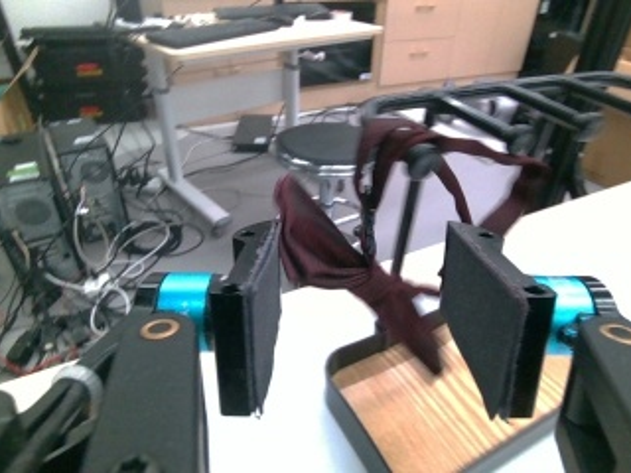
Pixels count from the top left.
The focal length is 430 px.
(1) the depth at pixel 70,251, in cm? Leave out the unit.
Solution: 129.7
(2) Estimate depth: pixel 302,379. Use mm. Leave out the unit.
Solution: 293
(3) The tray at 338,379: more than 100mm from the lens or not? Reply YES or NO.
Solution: YES
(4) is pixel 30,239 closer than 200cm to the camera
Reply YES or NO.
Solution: YES
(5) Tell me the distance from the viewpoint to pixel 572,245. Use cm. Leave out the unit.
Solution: 43.2
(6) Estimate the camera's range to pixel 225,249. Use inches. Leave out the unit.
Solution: 59.2
